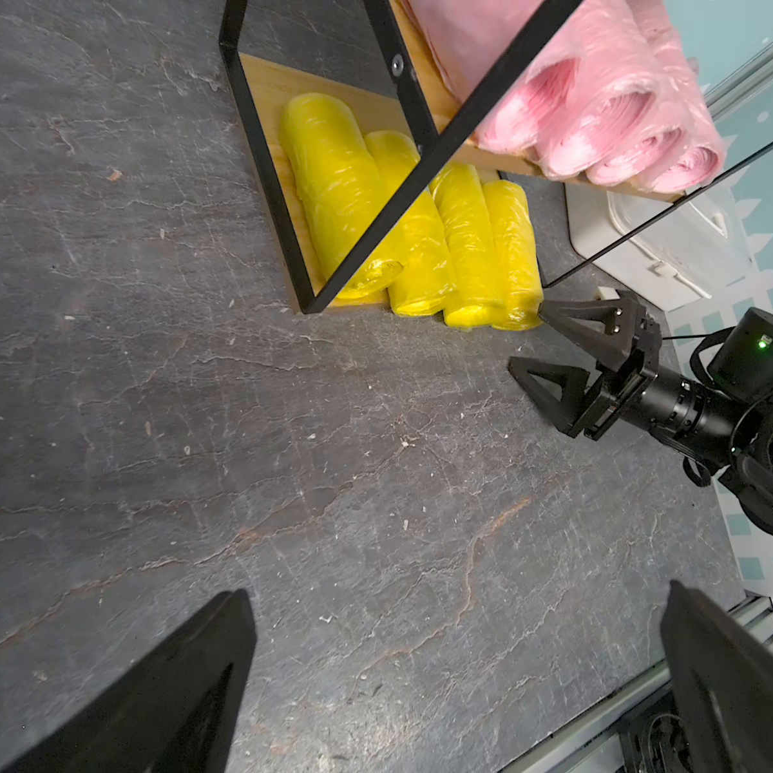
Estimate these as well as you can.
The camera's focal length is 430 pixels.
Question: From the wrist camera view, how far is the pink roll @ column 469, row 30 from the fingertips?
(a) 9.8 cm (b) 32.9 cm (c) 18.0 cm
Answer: c

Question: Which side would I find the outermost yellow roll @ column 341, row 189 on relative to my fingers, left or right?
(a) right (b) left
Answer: b

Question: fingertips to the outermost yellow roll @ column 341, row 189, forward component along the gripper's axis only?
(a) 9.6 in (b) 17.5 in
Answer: a

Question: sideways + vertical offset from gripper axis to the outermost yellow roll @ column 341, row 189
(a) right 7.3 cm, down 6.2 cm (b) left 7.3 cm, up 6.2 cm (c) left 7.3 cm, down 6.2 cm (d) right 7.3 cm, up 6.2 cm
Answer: b

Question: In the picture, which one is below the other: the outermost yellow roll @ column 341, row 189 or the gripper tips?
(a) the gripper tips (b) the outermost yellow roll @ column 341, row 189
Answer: a

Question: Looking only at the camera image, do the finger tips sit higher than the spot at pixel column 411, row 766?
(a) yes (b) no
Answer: a

